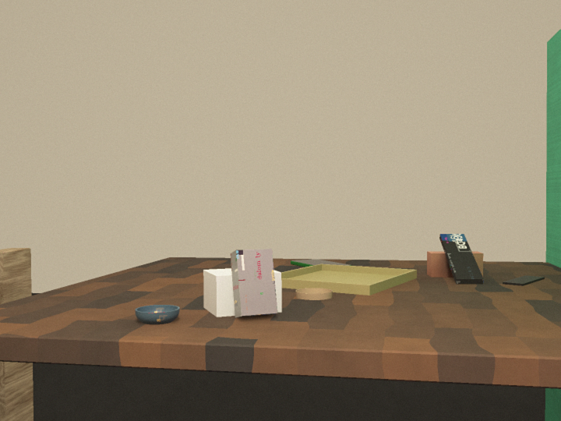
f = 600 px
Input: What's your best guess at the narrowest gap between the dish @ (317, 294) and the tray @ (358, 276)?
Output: 0.026 meters
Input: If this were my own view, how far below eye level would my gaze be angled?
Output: 1 deg
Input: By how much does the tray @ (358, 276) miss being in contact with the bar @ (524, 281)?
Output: 0.152 meters
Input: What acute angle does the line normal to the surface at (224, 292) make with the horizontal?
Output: 0 deg
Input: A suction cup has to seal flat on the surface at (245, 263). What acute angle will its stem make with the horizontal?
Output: 14 deg
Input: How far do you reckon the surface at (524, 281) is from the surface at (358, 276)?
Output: 0.287 meters
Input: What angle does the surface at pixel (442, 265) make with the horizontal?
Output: 90 deg
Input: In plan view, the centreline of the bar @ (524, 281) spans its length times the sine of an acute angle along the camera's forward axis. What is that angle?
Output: 49 deg
